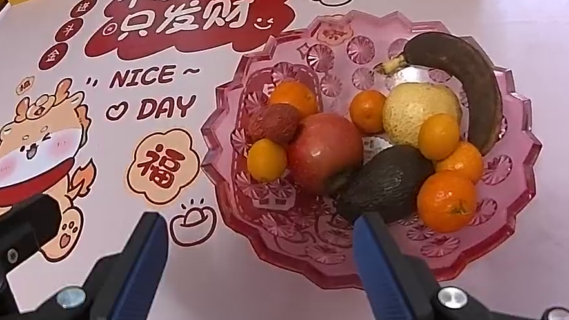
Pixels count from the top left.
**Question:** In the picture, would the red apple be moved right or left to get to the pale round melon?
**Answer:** right

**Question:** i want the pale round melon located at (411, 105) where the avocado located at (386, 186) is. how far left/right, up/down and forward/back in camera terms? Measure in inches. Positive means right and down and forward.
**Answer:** -1.0, 2.4, -0.6

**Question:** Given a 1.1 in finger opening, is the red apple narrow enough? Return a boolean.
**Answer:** false

